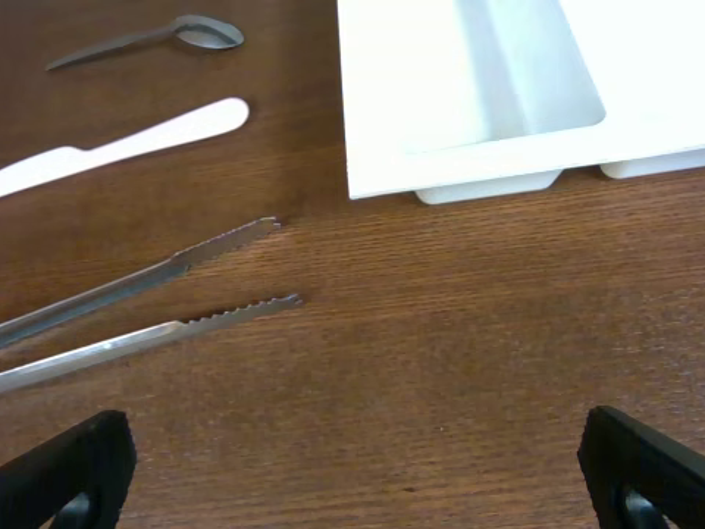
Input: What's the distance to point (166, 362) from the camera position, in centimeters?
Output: 19.9
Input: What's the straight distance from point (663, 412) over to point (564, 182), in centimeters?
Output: 9.8
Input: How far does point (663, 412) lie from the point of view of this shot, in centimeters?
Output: 15.8
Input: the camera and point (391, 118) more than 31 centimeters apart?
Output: No
